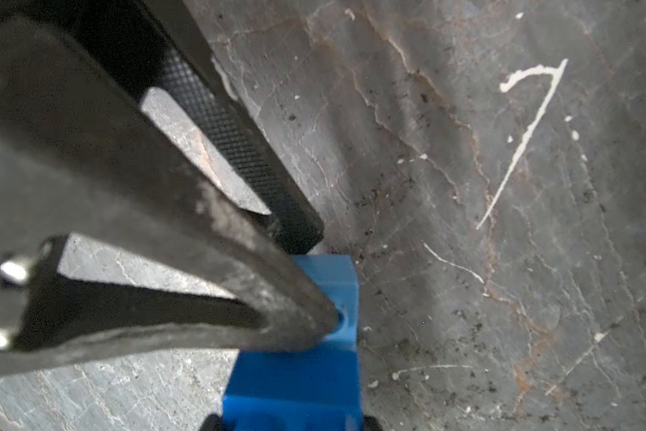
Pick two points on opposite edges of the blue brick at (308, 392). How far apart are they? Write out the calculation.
Actual size: about 3.1 cm
Edge pixels: (225, 392), (360, 392)
Apparent size = 360 - 225 = 135 px
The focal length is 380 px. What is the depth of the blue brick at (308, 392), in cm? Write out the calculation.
Distance from the camera = focal length * actual size / apparent size = 380 * 3.1 / 135 = 8.7 cm
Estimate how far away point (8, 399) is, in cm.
22.4
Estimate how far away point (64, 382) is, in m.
0.216
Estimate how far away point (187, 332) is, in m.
0.086
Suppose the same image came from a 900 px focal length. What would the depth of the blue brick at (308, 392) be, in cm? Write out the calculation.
Distance from the camera = focal length * actual size / apparent size = 900 * 3.1 / 135 = 20.7 cm
